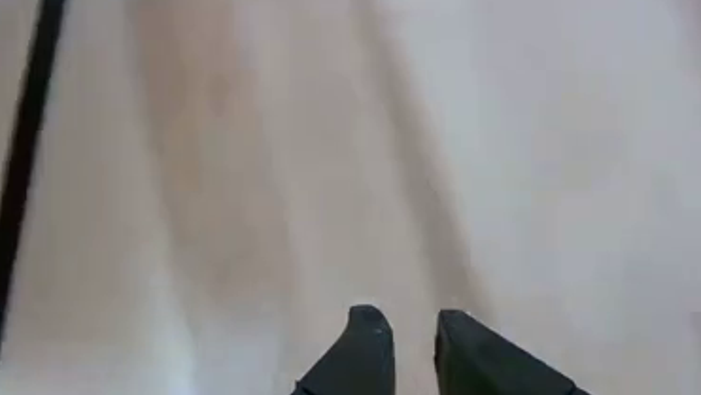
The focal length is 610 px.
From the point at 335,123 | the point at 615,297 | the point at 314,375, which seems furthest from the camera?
the point at 335,123

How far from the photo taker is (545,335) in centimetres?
21.1

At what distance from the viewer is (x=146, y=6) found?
262mm

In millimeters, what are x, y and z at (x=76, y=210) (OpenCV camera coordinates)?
(-108, 5, 240)

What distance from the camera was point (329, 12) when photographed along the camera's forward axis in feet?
0.828

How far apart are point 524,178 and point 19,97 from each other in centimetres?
20.6

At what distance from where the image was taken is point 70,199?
0.794 feet

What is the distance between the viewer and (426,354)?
0.213m

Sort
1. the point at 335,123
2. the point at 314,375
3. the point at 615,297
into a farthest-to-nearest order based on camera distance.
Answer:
the point at 335,123 > the point at 615,297 > the point at 314,375

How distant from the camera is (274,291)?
0.735 feet

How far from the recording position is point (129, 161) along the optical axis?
9.61 inches

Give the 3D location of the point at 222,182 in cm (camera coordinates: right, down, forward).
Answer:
(-5.0, -0.6, 23.8)

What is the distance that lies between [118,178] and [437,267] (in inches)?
5.09

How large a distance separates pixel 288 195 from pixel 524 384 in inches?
6.62

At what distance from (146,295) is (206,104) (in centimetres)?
7.8

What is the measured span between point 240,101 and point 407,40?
0.070 metres

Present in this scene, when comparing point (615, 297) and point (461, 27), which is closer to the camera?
point (615, 297)

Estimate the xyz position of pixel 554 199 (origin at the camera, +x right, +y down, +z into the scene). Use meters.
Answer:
(0.075, 0.001, 0.224)

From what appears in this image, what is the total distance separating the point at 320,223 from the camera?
230 mm

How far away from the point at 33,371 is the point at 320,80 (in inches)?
6.11

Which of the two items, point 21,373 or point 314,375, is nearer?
point 314,375

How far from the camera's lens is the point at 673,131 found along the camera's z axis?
8.91 inches

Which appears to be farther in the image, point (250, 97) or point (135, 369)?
point (250, 97)
